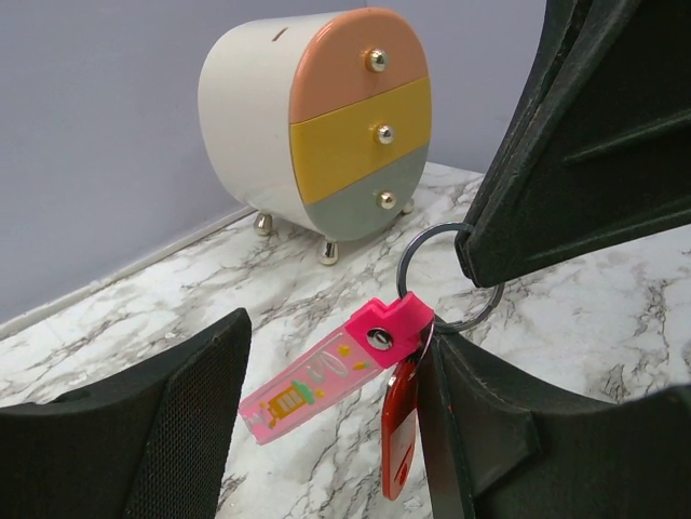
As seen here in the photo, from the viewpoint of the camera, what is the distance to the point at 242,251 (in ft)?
1.788

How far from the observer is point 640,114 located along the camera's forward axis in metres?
0.102

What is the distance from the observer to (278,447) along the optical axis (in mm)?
310

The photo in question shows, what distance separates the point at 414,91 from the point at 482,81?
0.226 meters

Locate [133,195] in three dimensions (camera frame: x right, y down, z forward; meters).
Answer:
(-0.276, -0.089, 0.537)

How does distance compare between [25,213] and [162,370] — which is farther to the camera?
[25,213]

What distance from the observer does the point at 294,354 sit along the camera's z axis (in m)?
0.386

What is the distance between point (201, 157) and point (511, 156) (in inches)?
21.74

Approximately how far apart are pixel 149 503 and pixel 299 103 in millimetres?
353

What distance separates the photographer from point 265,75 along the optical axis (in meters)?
0.395

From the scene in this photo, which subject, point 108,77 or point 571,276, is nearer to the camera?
point 571,276

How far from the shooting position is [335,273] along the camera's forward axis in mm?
486

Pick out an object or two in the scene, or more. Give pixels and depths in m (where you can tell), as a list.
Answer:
- flat pink plastic strap (325, 380): 0.133 m
- thin metal ring (415, 242)

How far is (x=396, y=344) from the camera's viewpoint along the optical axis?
0.386ft

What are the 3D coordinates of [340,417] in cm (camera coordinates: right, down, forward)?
(-0.7, 11.7, 32.6)

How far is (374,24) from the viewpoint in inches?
16.13

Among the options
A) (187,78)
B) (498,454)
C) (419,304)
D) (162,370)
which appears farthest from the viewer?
(187,78)

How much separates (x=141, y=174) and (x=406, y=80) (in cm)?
34.7
